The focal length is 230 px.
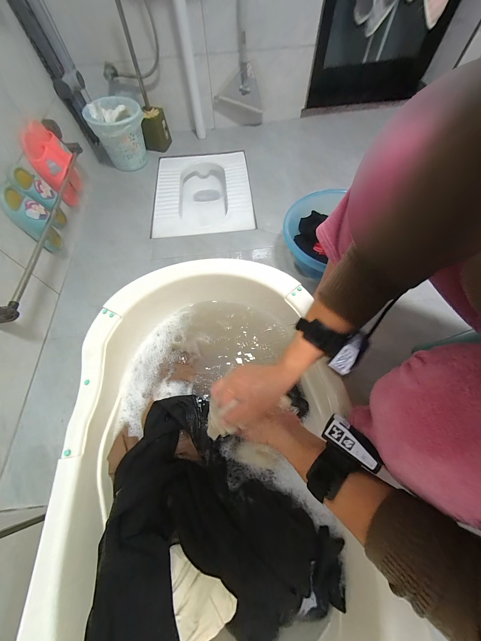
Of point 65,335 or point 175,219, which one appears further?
point 175,219

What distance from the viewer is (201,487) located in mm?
419

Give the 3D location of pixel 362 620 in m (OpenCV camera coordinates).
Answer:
(0.171, 0.420, 0.319)

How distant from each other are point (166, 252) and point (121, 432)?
643 mm

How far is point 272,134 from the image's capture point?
1229 mm

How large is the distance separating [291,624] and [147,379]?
0.492m

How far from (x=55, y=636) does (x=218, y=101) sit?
173.4cm

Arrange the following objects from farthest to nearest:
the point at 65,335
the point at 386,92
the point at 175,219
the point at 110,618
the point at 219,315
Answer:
the point at 386,92, the point at 175,219, the point at 65,335, the point at 219,315, the point at 110,618

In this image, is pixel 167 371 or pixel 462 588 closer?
pixel 462 588

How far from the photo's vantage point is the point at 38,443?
0.581 m

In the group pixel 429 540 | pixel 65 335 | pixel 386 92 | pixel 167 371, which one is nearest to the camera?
pixel 429 540

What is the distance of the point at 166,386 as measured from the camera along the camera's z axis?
0.521 metres

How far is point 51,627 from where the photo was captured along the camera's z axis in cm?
30.2

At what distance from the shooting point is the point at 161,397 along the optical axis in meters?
0.511

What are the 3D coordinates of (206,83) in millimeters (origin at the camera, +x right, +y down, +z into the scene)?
(-170, -1176, 1139)

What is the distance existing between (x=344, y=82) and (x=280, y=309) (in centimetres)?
159.3

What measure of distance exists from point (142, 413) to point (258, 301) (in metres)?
0.375

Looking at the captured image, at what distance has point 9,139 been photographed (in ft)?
2.188

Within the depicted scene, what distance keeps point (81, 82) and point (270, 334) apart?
1.343 meters

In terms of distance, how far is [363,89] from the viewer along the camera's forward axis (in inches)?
53.74

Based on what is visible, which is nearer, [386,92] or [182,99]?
[182,99]

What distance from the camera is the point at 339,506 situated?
0.264 m

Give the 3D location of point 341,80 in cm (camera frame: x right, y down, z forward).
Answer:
(56.5, -134.3, 128.4)
